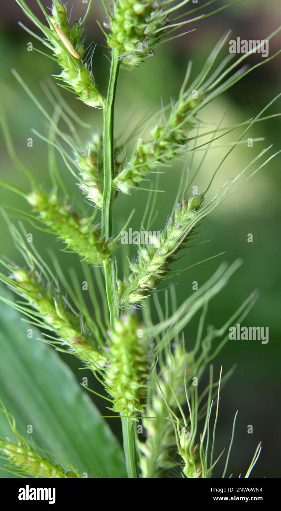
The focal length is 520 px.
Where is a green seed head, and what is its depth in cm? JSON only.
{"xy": [159, 253], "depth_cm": 8.4}
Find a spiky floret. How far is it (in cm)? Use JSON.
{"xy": [159, 414], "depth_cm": 10.5}
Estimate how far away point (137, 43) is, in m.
0.078
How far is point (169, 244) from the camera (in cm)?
8.4
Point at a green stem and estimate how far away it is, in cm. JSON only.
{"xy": [108, 234], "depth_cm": 8.4}
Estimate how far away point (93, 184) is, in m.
0.086
